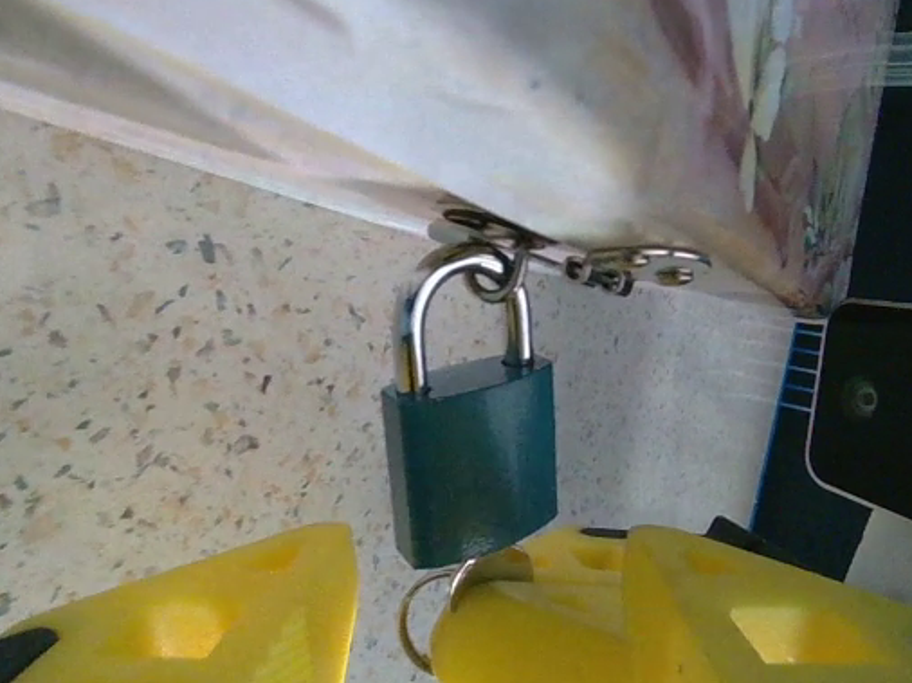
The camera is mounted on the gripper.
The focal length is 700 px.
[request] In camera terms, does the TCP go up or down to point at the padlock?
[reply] Up
